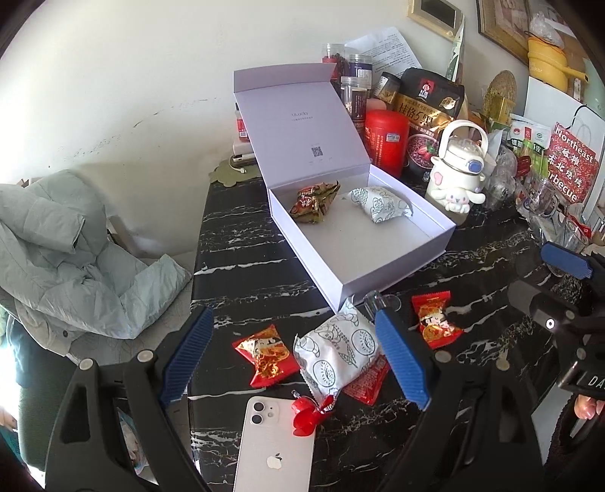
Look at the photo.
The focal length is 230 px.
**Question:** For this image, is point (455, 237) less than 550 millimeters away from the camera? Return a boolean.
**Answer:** True

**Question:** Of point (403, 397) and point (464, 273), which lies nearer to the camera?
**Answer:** Point (403, 397)

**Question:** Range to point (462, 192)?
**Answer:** 301 millimeters

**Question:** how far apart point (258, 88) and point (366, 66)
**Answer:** 268 millimeters

